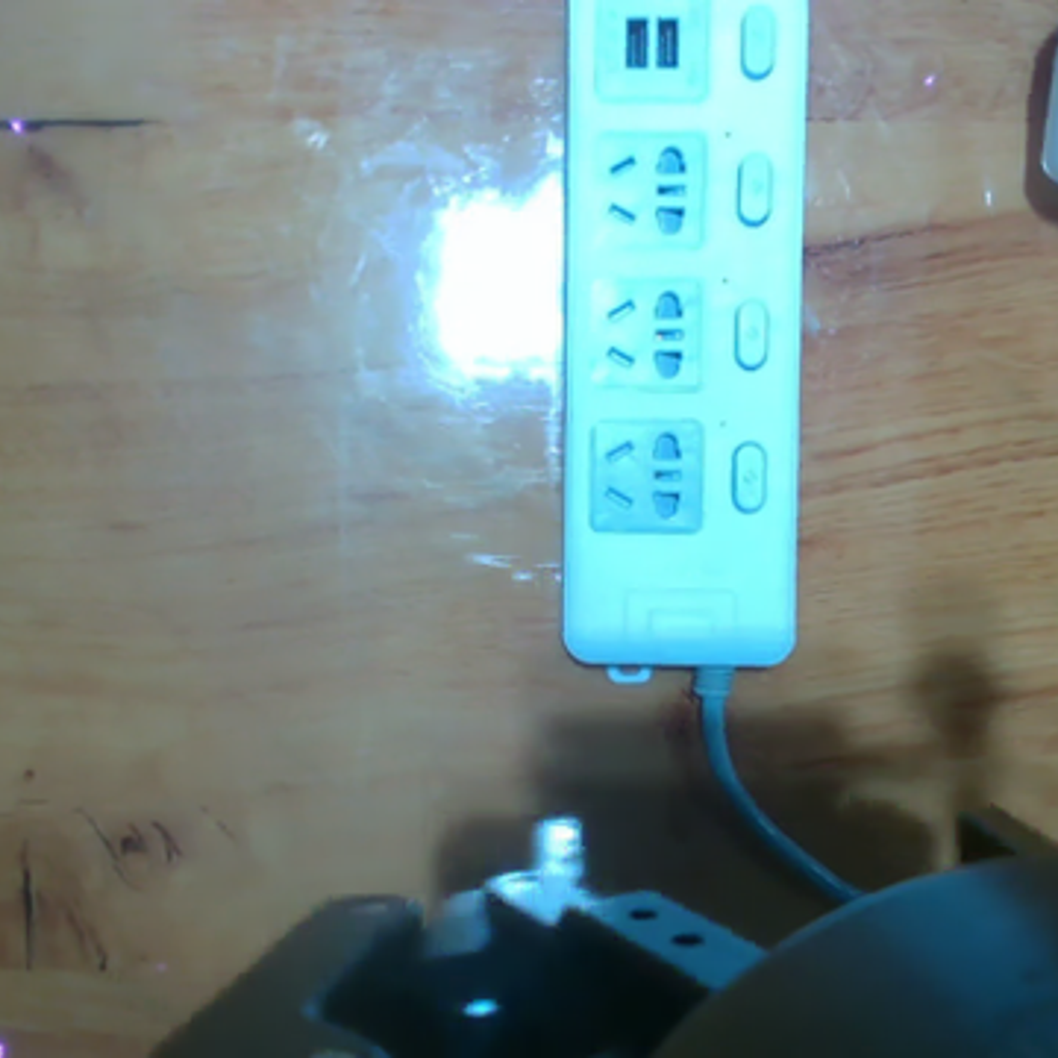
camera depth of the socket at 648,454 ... 15.5 in
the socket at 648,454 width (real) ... 1.3 in
